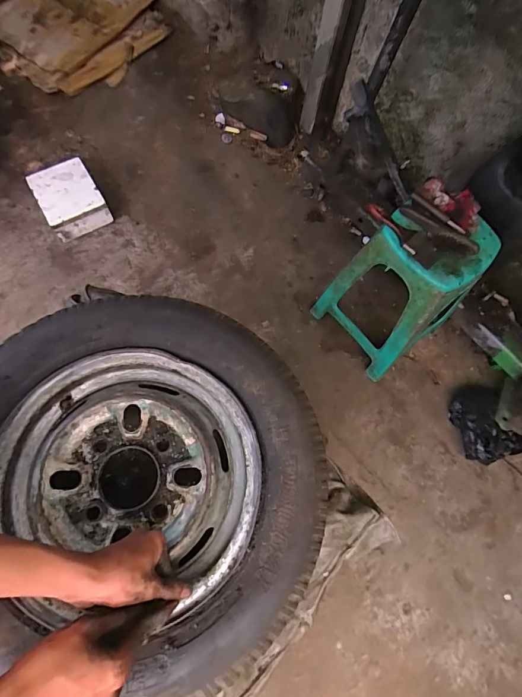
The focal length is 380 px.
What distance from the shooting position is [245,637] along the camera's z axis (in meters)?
0.418

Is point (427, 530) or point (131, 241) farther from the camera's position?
point (131, 241)

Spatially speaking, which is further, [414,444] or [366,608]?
[414,444]

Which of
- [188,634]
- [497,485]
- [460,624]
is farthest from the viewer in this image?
[497,485]

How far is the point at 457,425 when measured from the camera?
118.3 cm

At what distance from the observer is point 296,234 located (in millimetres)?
1404

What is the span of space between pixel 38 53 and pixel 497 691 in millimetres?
2977

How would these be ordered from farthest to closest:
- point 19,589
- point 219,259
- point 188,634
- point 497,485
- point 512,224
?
point 219,259, point 497,485, point 512,224, point 188,634, point 19,589

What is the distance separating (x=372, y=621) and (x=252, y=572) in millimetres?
784

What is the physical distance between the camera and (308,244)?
1390 millimetres

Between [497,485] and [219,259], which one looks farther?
[219,259]

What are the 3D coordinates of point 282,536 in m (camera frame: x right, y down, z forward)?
(0.026, 0.224, 0.452)

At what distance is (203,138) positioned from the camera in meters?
1.544

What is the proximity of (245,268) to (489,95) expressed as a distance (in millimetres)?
843

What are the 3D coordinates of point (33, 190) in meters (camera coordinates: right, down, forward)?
(-0.797, -0.554, 1.327)

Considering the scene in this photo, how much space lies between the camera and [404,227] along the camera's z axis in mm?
888

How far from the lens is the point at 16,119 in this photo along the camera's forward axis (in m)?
1.277

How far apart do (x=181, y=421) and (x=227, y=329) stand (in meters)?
0.138

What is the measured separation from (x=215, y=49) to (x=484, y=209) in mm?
1313

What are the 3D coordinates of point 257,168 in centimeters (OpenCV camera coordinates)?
(-1.5, -69.3, 146.3)

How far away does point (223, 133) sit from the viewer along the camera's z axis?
1494mm

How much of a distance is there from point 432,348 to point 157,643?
1.134 metres

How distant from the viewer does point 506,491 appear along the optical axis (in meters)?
1.119
